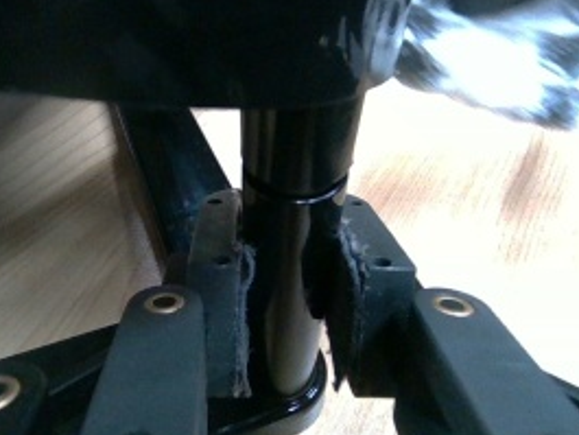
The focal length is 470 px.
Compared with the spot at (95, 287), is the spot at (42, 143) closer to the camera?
no
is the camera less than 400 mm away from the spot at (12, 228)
yes
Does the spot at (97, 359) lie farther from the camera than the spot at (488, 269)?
no
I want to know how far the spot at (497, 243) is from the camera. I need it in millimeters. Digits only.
168
